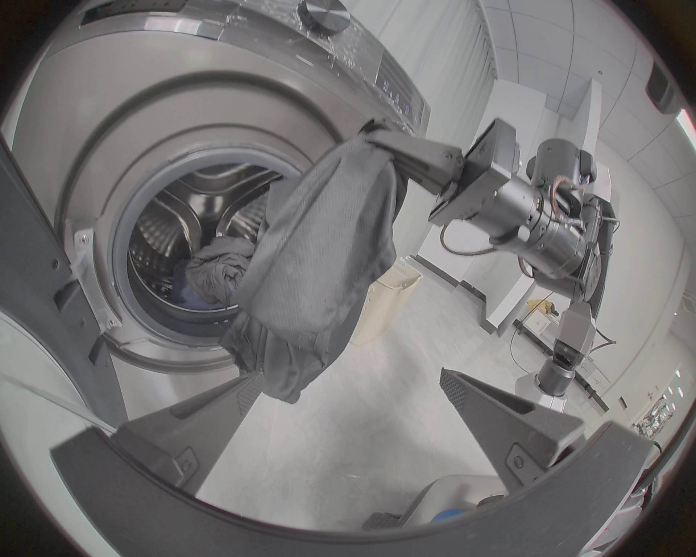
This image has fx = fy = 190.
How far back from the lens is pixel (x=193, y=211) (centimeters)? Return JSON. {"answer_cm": 35.4}
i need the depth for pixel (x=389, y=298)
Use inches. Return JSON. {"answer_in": 28.3}
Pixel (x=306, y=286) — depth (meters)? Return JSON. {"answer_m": 0.133}
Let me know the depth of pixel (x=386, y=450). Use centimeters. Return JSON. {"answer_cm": 47.5}
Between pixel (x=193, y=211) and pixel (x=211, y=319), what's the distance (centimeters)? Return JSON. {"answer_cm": 26.2}
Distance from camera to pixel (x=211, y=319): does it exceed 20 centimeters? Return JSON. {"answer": true}
